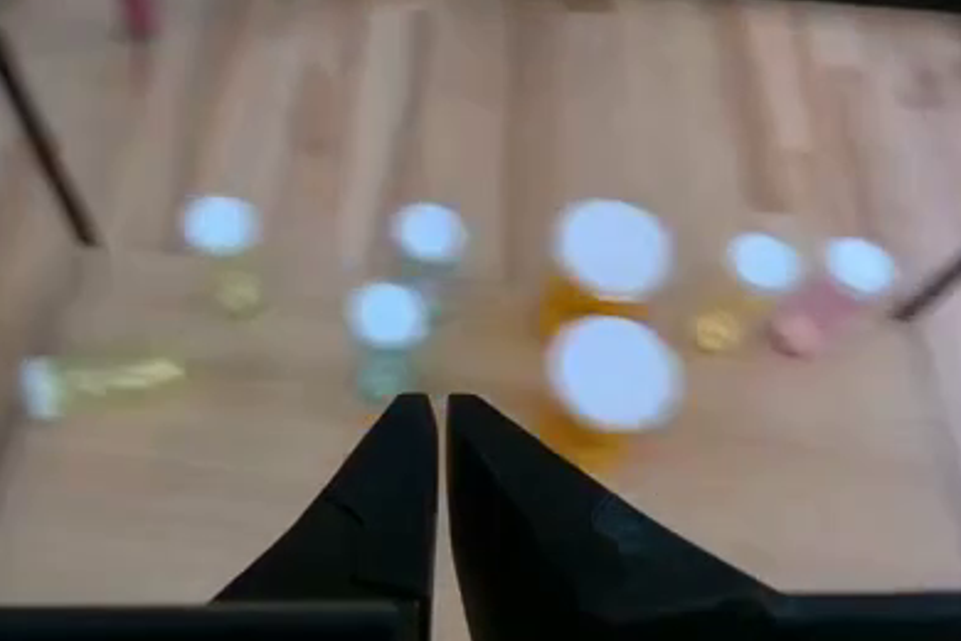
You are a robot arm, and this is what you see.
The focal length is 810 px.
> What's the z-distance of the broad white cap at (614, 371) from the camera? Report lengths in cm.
Somewhere near 28.9 cm.
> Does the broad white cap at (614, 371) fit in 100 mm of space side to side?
yes
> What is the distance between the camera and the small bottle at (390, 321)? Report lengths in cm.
Maybe 30.4 cm.
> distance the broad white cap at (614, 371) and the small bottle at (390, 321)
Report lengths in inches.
The distance is about 3.3 in.
